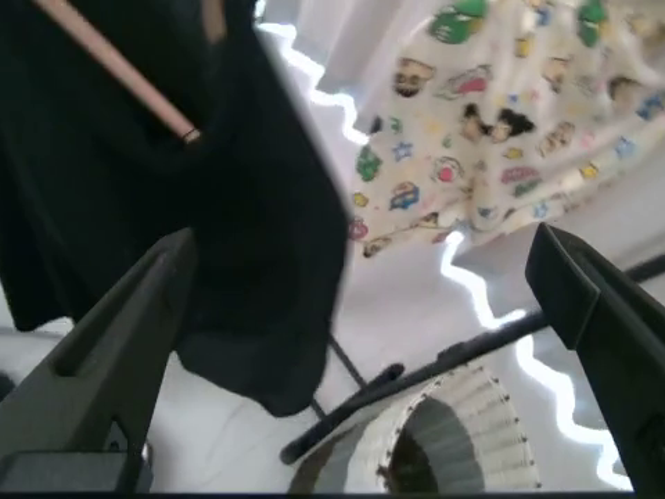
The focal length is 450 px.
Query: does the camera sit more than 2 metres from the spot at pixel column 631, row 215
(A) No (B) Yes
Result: (A) No
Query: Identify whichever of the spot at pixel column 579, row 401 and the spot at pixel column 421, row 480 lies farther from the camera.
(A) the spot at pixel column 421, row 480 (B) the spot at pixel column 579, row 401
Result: (B) the spot at pixel column 579, row 401
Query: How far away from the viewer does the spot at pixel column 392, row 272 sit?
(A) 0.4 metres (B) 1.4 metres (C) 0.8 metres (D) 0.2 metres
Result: (B) 1.4 metres
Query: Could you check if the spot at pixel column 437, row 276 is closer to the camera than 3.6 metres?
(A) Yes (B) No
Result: (A) Yes
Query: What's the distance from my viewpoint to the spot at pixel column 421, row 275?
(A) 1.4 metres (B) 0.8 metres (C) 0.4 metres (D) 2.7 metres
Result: (A) 1.4 metres
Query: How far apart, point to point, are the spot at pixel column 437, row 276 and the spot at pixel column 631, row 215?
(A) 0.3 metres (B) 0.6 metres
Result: (B) 0.6 metres
